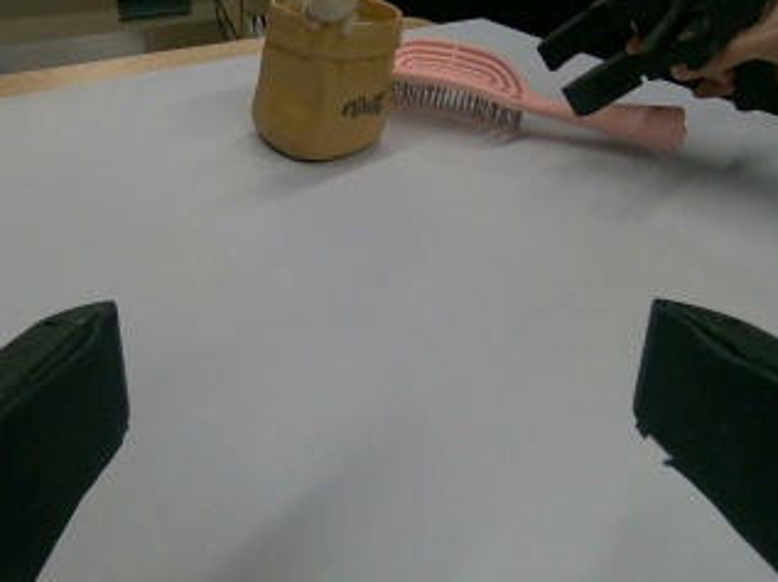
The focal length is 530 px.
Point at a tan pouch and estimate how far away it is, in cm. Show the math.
Pixel: (322, 104)
Edge pixels: (314, 158), (333, 24)
Size in the image = √((333 − 314)² + (158 − 24)²) = 135 px
True size ≈ 7.1 cm
Distance = focal length × true size ÷ size in the image = 530 × 7.1 ÷ 135 = 27.9 cm
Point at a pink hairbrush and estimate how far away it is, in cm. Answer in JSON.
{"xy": [455, 82], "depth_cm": 35.9}
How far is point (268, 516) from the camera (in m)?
0.147
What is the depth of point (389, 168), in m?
0.323
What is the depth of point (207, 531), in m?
0.142
